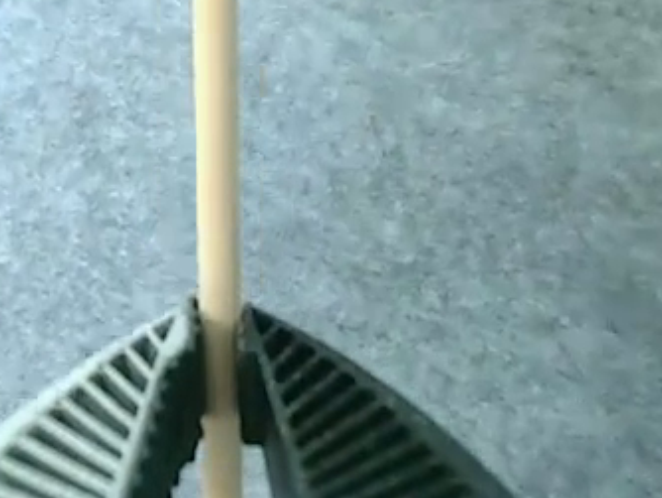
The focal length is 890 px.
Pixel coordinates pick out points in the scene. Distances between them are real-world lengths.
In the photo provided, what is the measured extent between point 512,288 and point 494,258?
1.0 cm

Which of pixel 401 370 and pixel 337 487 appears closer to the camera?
pixel 337 487

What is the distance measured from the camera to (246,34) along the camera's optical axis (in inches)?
12.19

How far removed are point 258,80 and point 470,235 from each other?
0.092m

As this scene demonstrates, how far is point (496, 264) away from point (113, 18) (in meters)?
0.171

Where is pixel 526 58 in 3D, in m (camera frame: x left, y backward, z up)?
(-0.061, -0.278, 0.059)

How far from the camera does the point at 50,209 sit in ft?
1.033

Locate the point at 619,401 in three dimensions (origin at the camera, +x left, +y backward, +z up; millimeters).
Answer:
(-77, -248, -40)

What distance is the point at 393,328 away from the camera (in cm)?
27.0

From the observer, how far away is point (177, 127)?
1.010 feet

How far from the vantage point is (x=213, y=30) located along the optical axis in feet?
0.390

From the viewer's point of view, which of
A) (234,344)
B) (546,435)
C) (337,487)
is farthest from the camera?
(546,435)

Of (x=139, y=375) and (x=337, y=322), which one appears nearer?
(x=139, y=375)

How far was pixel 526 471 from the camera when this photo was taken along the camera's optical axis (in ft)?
0.822

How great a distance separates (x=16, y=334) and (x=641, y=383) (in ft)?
0.653

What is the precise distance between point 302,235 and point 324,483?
19.1cm

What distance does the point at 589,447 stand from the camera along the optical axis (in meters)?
0.247

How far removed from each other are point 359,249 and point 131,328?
0.263 ft

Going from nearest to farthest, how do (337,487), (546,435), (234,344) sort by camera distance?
(337,487), (234,344), (546,435)

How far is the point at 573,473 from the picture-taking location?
247mm

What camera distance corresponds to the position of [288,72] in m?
0.301

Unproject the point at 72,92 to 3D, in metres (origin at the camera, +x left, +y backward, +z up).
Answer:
(0.096, -0.325, 0.058)
